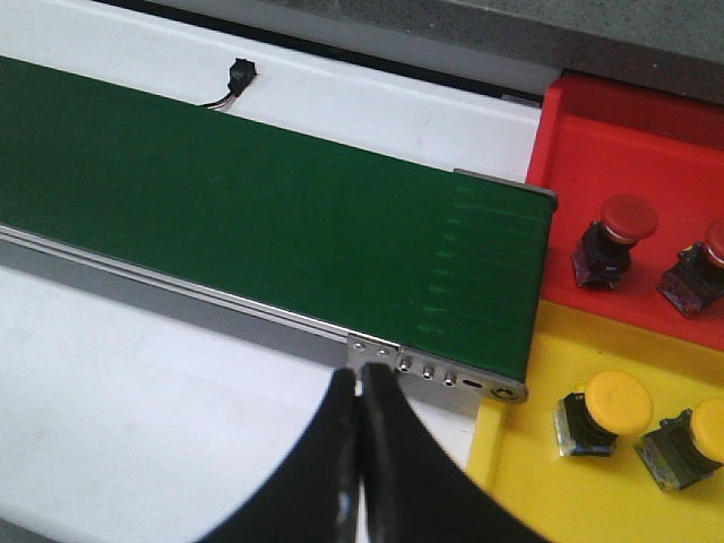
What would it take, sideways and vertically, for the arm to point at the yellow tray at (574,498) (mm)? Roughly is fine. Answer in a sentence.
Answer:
The horizontal and vertical correction to target the yellow tray at (574,498) is 132 millimetres right and 196 millimetres down.
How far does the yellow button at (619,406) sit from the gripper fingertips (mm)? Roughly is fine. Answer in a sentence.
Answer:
The distance separating the yellow button at (619,406) from the fingertips is 250 millimetres.
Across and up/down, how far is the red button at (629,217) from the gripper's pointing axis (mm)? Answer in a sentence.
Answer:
The sideways and vertical offset from the gripper's axis to the red button at (629,217) is 179 millimetres right and 37 millimetres down.
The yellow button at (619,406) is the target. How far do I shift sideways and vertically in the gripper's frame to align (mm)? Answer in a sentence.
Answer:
Aligning the claw with the yellow button at (619,406) in the tool frame takes 142 millimetres right and 117 millimetres down.
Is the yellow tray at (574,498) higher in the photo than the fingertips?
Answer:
No.
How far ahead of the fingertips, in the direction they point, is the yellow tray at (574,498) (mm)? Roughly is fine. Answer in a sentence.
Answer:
The yellow tray at (574,498) lies ahead of the gripper tips, along the gripper axis, by 183 millimetres.
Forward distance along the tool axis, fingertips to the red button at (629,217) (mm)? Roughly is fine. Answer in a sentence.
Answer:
In the pointing direction, the distance still to close between the jaws and the red button at (629,217) is 271 millimetres.
